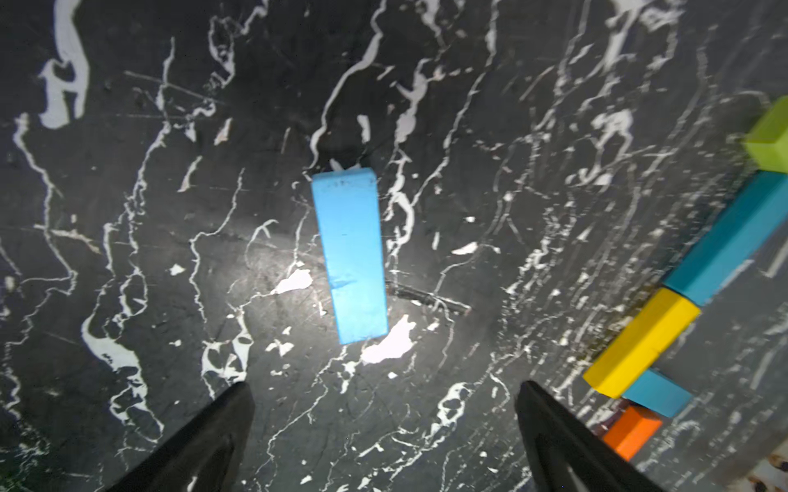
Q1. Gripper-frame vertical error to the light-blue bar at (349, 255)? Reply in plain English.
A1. It's 20 mm up.

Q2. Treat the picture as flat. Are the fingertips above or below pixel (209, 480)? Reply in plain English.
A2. In the picture, the fingertips are above pixel (209, 480).

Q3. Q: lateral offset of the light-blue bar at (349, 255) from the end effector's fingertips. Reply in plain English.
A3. 18 mm left.

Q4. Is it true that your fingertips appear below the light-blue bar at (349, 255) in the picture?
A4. Yes.

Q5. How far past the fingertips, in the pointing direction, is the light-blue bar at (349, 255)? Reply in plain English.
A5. Close to 56 mm.

